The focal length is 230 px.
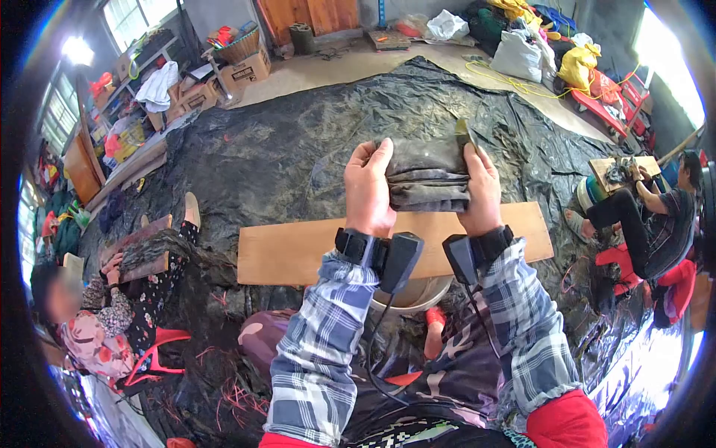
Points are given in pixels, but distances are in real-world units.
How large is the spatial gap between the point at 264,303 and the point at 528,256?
99.1 cm

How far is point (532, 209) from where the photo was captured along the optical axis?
1.833 feet

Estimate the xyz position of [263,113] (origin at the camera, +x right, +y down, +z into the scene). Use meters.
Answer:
(-0.773, -0.785, 1.417)

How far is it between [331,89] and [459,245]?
1629mm

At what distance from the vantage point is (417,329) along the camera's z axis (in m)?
0.82

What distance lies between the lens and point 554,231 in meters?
0.93

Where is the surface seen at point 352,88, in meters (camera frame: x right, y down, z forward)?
(-0.115, -0.954, 1.446)

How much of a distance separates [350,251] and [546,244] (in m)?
0.61

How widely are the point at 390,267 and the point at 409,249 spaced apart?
0.100 feet

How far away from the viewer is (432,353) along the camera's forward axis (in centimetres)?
68.5

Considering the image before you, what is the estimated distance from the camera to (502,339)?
0.27 metres

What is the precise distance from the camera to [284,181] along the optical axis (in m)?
1.13

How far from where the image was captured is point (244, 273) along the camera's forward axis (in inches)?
21.54

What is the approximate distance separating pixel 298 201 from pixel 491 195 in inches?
37.58

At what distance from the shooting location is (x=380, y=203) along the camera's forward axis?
257 millimetres

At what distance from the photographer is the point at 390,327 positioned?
0.82 m

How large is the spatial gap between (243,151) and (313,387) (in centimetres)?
145.0

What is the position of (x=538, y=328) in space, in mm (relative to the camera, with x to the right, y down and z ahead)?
(235, 149, 226)
